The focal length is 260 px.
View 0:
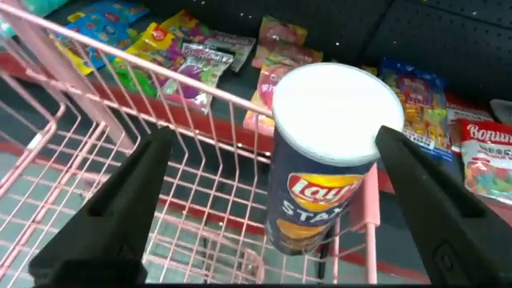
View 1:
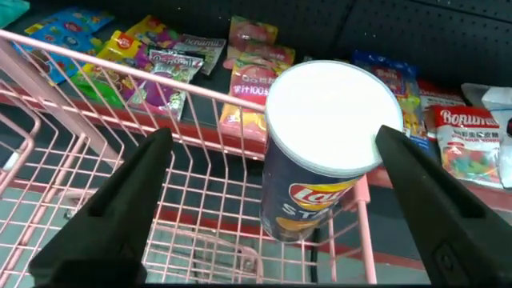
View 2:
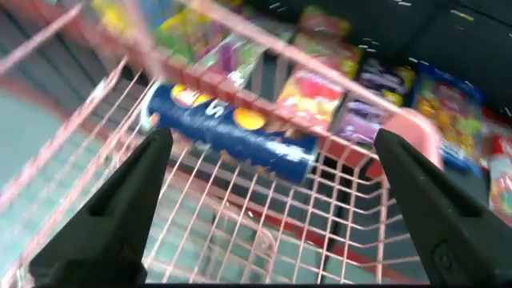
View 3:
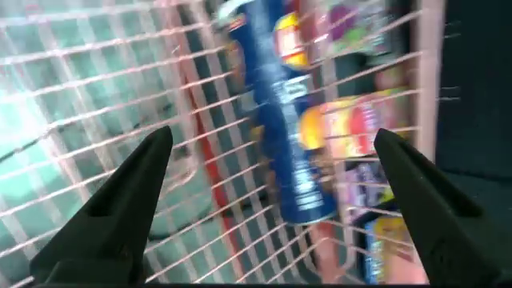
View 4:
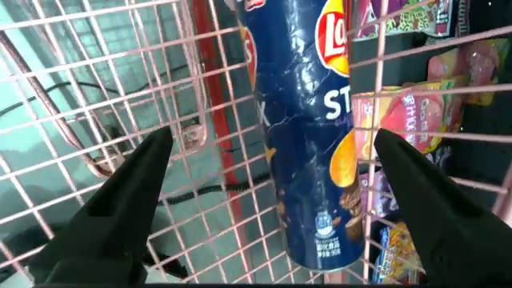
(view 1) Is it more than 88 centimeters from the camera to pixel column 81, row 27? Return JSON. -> {"answer": false}
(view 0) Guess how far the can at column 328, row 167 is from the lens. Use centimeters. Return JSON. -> {"answer_cm": 13.4}
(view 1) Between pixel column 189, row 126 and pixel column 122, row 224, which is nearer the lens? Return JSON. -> {"answer": "pixel column 122, row 224"}
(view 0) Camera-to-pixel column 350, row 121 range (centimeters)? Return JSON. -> {"answer_cm": 13.6}
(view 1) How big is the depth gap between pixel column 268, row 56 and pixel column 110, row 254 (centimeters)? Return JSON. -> {"answer_cm": 51.2}
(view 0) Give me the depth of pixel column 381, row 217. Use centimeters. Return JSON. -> {"answer_cm": 88.8}
